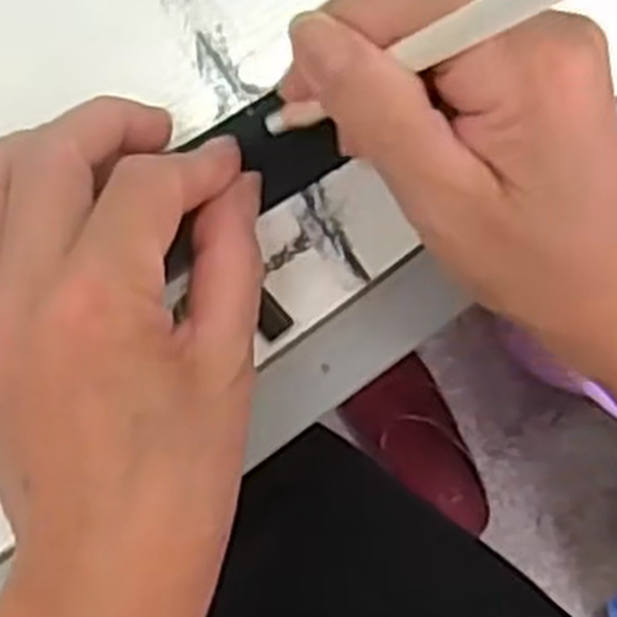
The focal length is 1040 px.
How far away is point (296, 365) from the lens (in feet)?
1.06

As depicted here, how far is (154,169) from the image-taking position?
0.27 metres

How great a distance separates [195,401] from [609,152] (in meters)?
0.12

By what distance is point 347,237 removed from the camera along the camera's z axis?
0.32 m

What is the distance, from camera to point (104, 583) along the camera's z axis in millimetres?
256

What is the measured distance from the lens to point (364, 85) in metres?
0.26

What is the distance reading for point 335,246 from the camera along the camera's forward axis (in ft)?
1.04

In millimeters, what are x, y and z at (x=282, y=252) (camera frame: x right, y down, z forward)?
(-8, -17, 316)

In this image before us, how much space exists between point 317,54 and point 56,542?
138mm

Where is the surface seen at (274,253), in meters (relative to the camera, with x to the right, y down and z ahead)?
(-0.010, -0.017, 0.316)

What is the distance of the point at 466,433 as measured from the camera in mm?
1064

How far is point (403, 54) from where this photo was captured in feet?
0.85

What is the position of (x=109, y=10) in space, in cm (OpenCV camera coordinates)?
(-6.0, -9.1, 31.5)

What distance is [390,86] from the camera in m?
0.26
